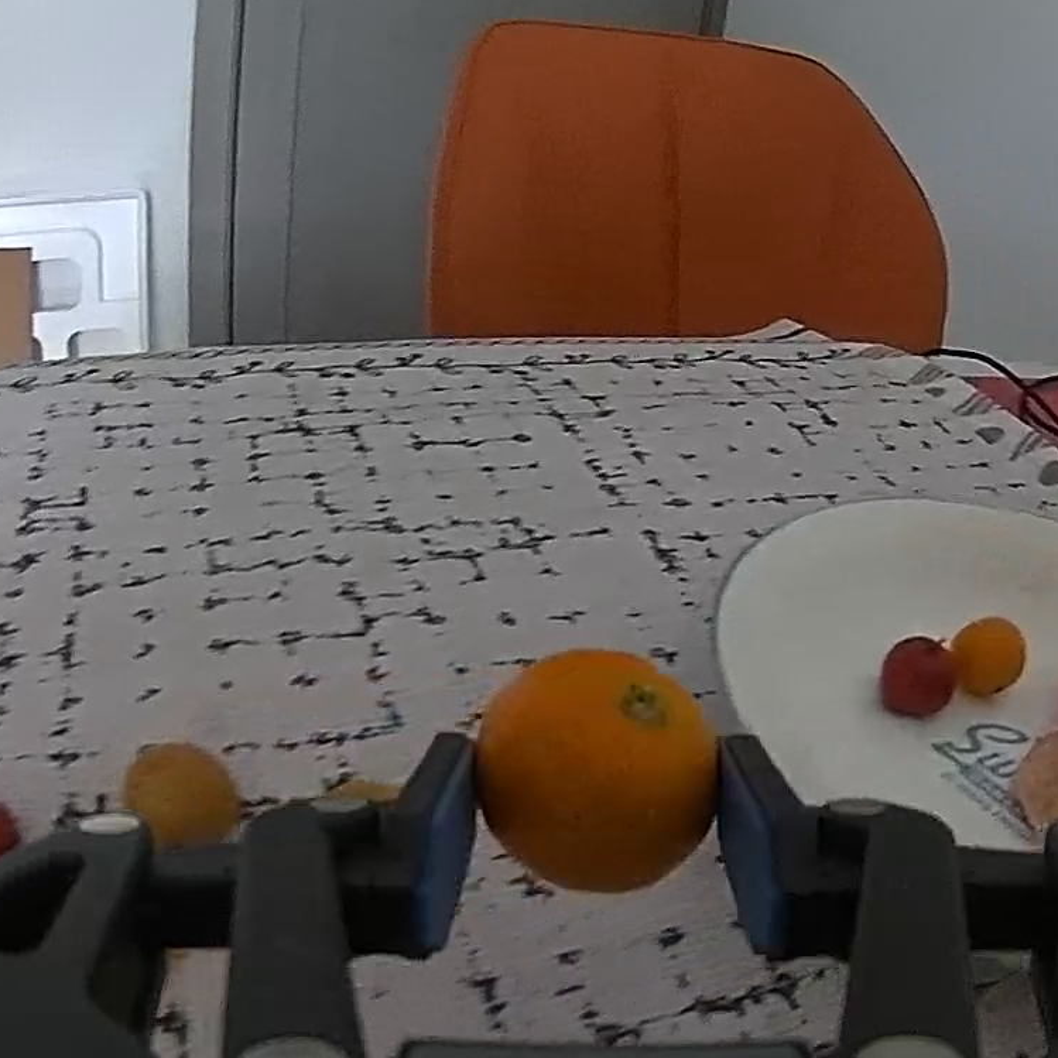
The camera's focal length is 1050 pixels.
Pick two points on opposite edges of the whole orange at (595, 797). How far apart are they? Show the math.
Actual span ≈ 3.5 cm
Opposite edges: (595, 649), (595, 893)
Span in the image = 893 − 649 = 244 px
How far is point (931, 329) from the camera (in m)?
0.88
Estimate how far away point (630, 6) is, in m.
1.65
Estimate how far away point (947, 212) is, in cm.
126.3
